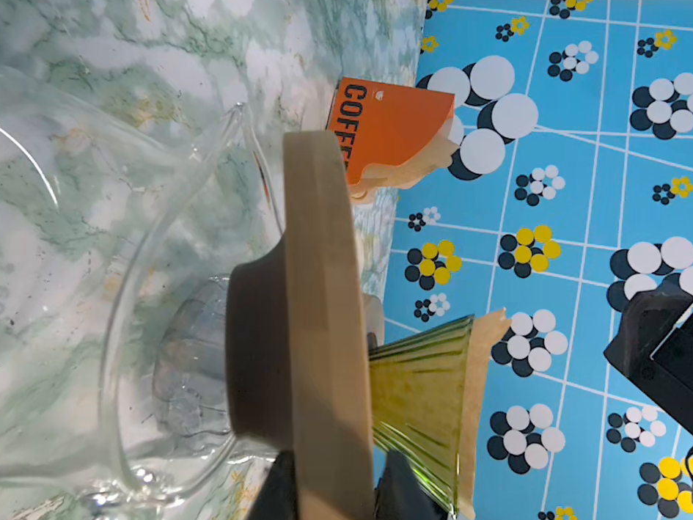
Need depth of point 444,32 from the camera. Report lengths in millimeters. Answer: 897 mm
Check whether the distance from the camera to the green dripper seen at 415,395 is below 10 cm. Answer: no
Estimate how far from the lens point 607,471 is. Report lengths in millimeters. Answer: 812 mm
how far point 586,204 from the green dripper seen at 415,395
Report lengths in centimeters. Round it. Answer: 70 cm
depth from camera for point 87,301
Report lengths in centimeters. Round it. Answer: 22 cm
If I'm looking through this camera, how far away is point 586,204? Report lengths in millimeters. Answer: 826 mm
